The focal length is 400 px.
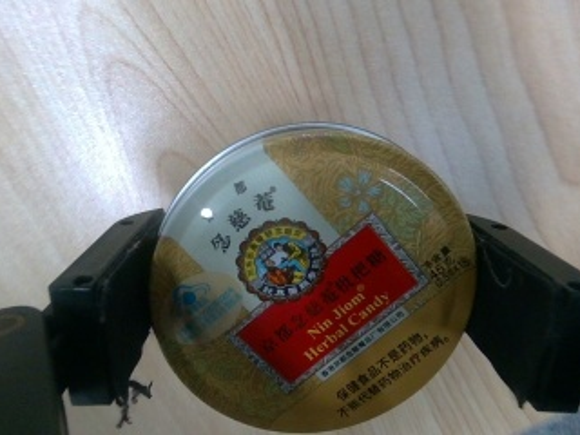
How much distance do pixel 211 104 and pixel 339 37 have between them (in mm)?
43

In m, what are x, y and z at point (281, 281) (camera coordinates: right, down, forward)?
(-0.002, 0.013, 0.080)

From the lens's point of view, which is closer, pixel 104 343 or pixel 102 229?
pixel 104 343

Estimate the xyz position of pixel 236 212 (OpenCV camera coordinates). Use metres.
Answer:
(-0.010, -0.001, 0.076)

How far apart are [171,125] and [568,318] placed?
0.106 meters

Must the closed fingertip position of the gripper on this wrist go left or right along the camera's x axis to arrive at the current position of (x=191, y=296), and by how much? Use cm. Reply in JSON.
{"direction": "left", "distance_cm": 2.2}

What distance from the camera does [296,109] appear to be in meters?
0.121

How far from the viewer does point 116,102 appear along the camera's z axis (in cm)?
11.3

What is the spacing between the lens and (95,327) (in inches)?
2.58

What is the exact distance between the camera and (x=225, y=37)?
112mm

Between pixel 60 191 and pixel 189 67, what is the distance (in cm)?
5.5

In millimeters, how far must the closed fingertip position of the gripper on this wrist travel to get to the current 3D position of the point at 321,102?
43

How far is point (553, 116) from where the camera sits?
5.29 inches

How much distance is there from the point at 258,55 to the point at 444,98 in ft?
0.197

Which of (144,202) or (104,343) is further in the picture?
(144,202)

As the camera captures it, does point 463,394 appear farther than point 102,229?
Yes

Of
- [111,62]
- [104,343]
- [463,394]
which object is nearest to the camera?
[104,343]

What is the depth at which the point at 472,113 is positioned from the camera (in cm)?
13.0

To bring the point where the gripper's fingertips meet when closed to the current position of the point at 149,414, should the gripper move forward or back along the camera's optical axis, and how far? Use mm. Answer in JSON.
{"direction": "forward", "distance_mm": 33}

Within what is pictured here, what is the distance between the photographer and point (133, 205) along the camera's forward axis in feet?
0.402

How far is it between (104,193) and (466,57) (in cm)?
12.0

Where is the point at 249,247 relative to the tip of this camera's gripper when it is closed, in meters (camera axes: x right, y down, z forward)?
(-0.010, -0.001, -0.035)

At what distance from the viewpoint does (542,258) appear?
0.079 m

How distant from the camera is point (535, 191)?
14.2 cm

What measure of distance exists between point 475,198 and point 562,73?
0.153 ft

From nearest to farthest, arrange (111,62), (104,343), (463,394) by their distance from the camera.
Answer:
(104,343), (111,62), (463,394)

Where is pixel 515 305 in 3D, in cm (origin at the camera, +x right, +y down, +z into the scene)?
(4.4, 1.7, 7.9)
